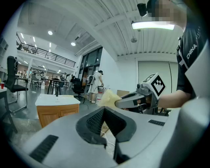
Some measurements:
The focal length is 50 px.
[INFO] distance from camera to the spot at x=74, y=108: 2 ft.
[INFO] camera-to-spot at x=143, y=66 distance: 6 ft.
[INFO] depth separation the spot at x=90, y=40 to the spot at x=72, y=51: 4 ft.
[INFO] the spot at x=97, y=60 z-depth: 14 ft.
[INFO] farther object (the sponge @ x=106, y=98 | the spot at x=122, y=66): The spot at x=122, y=66.
